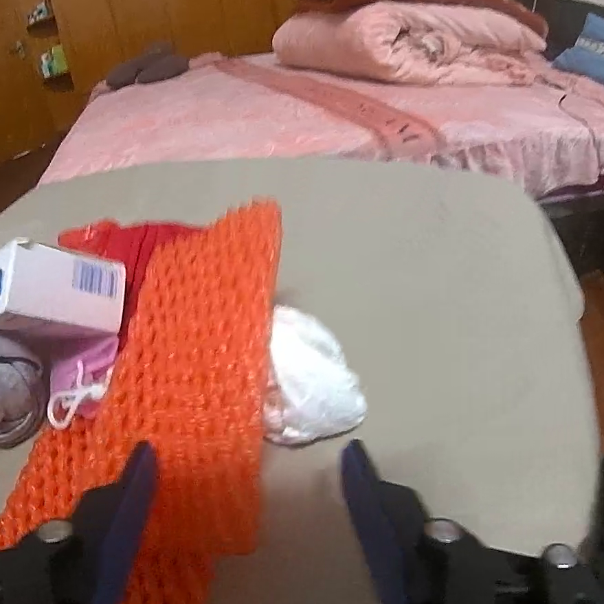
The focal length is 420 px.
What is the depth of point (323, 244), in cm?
26.3
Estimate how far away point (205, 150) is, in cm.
62.5
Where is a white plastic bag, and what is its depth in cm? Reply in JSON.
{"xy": [315, 398], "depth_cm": 14.3}
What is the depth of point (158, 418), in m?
0.133
